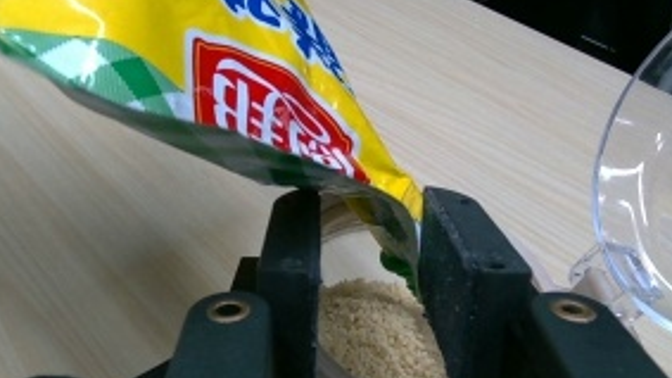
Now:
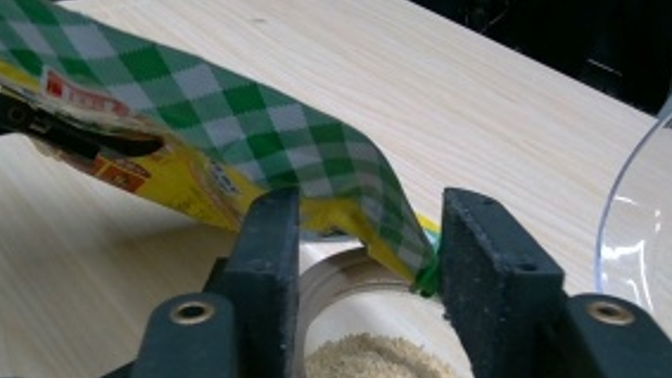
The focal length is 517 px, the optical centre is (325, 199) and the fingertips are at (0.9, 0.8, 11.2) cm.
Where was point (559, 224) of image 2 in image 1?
[553, 184]
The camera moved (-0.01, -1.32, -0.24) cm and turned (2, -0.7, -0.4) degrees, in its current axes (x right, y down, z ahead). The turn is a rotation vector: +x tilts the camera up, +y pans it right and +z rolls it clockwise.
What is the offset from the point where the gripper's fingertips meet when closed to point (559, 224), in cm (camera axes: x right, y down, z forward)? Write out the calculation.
In image 1: (553, 184)
Lens distortion: small
Corrected for the turn = (553, 184) rotated by (-2, 0.7, 0.4) degrees = (561, 204)
Disparity in y = 204 - 224 = -20 px
Pixels from centre = 204 - 199 = 5 px
Depth = (focal length · move down - pixels from centre · move ahead) / disparity = (517 · (-1.32) - 5 · (-0.24)) / (-20) = (-682.44 - (-1.2)) / (-20) = -681.24 / (-20) = 34.1 cm
Right of the camera = (x - centre x) · depth / focal length = (559 - 325) · 34.1 / 517 = 15.4 cm
Down from the camera = (y - centre y) · depth / focal length = (224 - 199) · 34.1 / 517 = 1.6 cm
Offset = (right, down, depth) - fingertips = (15.4, 1.6, 34.1) - (0.9, 0.8, 11.2) = (14.5, 0.8, 22.9) cm
Would the fingertips close on that exact spot? no
